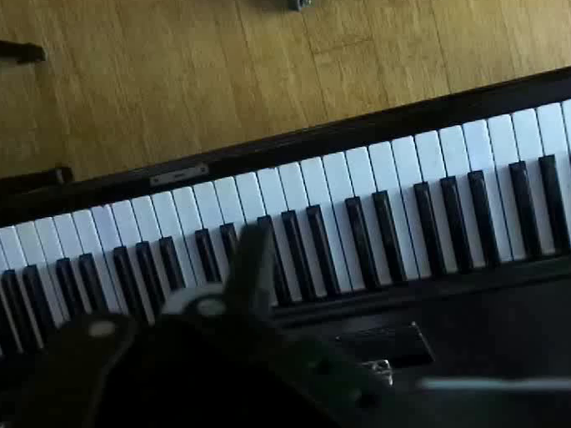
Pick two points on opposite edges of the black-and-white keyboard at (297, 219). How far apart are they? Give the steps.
Real size ≈ 14.5 cm
Edges: (286, 163), (313, 299)
Apparent size = √((313 - 286)² + (299 - 163)²) = 139 px
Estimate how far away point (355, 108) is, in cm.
133.5
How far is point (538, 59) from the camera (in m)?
1.27
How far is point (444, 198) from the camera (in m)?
0.60
